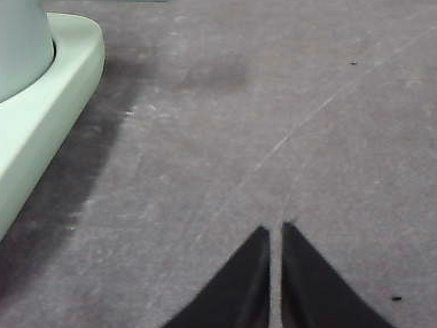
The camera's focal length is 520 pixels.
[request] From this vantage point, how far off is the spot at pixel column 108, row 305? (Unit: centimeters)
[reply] 26.0 centimeters
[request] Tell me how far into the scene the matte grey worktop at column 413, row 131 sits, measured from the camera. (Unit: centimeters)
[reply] 35.6 centimeters
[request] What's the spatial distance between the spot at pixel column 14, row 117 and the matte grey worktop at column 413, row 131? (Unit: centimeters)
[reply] 25.6 centimeters
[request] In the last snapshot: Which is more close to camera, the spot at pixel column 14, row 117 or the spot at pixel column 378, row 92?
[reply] the spot at pixel column 14, row 117
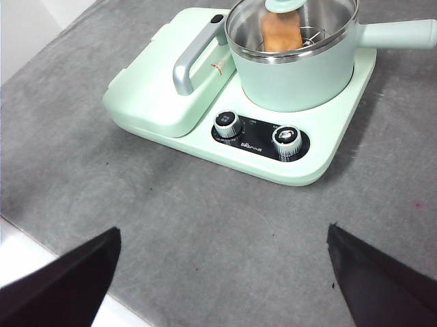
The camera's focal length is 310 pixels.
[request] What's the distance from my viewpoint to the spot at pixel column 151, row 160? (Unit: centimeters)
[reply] 49.8 centimeters
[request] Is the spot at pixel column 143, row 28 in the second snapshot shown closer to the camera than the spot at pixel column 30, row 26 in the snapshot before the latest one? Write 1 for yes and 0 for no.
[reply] 0
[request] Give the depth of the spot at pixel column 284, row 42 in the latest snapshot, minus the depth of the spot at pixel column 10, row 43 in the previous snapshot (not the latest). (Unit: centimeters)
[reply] 6.9 centimeters
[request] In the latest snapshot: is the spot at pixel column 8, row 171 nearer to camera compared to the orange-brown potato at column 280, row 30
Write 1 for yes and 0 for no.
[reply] 0
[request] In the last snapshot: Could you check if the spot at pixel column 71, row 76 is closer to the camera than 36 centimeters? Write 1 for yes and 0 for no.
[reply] 0
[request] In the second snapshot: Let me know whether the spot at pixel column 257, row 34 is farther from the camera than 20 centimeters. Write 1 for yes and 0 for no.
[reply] 1
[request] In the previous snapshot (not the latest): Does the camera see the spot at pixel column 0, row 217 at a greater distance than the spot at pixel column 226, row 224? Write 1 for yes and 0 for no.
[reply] 0
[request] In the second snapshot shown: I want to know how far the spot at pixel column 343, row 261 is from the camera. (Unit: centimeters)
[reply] 10.7 centimeters
